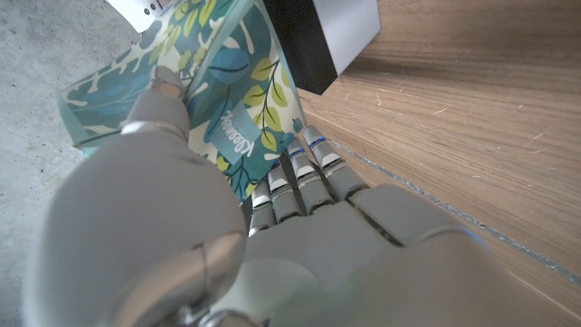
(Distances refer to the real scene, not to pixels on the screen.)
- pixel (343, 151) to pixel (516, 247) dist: 29.9 cm
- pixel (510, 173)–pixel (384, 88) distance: 13.9 cm
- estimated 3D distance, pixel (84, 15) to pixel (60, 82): 21.5 cm
